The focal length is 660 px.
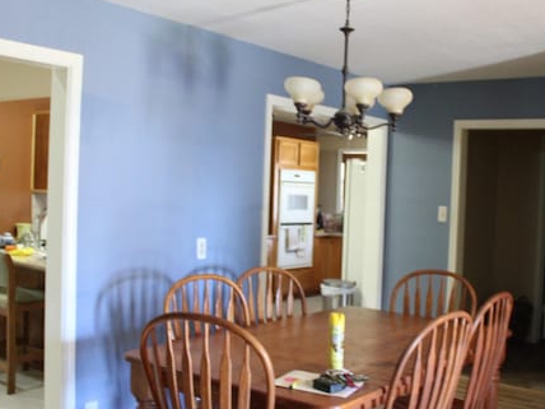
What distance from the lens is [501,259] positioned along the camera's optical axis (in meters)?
6.48

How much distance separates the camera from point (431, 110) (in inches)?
201

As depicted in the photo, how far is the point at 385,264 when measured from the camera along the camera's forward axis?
5.31 meters

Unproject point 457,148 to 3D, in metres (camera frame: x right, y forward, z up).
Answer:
(1.42, 4.98, 0.43)

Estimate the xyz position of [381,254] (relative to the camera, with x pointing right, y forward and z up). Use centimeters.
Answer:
(88, 529, -40)

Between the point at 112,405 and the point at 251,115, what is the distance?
5.97 feet

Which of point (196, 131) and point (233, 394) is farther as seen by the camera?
point (196, 131)

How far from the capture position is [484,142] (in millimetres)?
6092

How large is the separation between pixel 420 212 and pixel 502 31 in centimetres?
199

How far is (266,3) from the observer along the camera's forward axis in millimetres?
3076

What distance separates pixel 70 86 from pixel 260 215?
1472 millimetres

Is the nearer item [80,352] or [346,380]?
[346,380]

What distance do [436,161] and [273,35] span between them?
1959mm

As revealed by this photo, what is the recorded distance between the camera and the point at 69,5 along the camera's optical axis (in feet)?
10.0

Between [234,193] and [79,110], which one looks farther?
[234,193]

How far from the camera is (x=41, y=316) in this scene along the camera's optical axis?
4.60 m

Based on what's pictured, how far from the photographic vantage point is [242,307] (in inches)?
128

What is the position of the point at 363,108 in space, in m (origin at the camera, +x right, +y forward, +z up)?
(0.41, 2.93, 0.43)

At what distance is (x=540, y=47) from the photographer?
3.73m

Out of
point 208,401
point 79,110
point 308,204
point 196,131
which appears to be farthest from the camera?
point 308,204

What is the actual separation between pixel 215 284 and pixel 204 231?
12.8 inches

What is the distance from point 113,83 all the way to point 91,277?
94cm

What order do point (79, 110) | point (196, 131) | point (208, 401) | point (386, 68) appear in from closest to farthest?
point (208, 401)
point (79, 110)
point (196, 131)
point (386, 68)
